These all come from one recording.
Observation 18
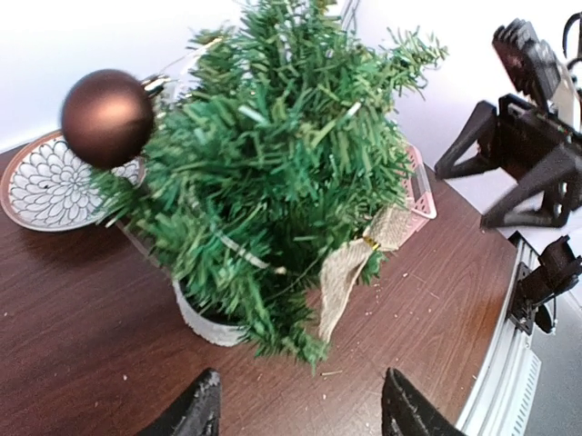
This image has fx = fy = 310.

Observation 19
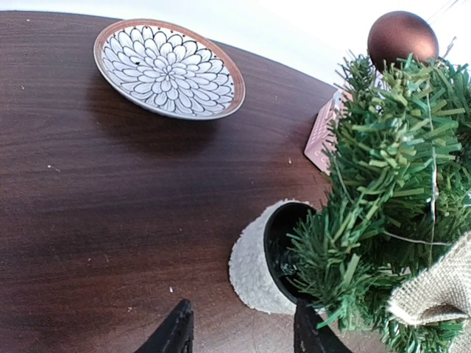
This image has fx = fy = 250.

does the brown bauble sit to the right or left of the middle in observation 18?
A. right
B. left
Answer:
B. left
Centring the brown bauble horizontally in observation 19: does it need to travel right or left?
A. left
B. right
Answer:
A. left
